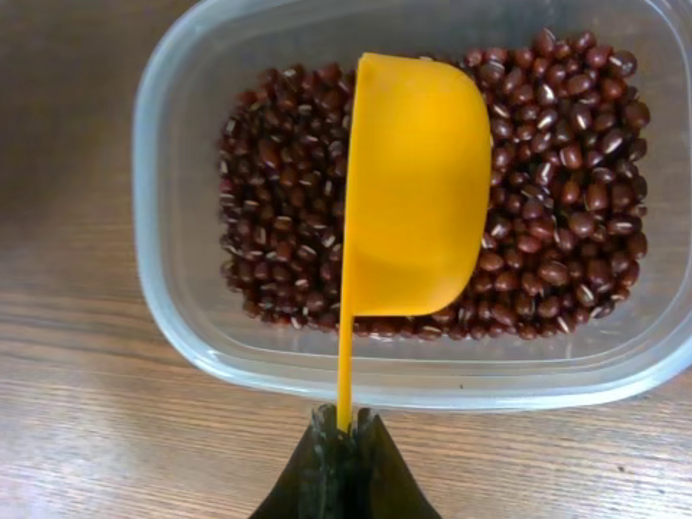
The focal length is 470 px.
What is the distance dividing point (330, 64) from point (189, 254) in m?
0.08

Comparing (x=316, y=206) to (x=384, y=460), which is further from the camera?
(x=316, y=206)

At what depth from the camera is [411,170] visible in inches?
4.04

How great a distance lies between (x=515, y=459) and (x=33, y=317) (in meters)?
0.26

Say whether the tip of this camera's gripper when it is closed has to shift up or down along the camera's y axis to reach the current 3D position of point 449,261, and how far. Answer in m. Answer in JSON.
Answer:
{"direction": "up", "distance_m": 0.034}

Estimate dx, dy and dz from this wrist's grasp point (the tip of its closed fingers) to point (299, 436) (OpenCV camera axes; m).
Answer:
(-0.022, 0.045, 0.117)

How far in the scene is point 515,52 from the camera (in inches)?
5.61

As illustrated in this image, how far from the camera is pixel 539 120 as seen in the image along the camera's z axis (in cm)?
14.1

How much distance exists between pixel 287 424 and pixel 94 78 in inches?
7.98

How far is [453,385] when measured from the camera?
117mm

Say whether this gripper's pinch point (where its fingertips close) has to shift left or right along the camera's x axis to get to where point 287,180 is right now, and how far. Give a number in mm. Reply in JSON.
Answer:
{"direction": "left", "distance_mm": 21}

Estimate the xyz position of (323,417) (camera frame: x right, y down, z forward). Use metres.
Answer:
(-0.004, 0.029, 0.086)

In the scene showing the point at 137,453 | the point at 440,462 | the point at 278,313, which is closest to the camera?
the point at 278,313

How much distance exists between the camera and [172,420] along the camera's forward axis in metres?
0.23

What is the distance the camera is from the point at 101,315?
0.24 metres

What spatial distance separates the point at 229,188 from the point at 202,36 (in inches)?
1.88

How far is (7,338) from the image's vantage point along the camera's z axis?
266mm

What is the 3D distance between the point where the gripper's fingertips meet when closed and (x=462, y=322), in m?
0.06

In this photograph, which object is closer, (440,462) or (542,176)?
(542,176)

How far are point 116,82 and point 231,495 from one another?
0.702 feet

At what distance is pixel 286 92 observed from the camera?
15.9 cm

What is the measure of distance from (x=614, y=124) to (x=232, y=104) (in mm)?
120

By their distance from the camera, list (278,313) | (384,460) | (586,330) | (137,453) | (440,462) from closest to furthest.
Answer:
(384,460) → (586,330) → (278,313) → (440,462) → (137,453)

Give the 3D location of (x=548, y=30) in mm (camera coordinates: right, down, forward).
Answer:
(59, -67, 134)

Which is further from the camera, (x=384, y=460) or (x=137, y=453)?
(x=137, y=453)

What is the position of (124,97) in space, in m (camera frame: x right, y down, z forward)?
(-0.113, -0.083, 0.240)

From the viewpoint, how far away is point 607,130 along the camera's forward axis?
5.27 inches
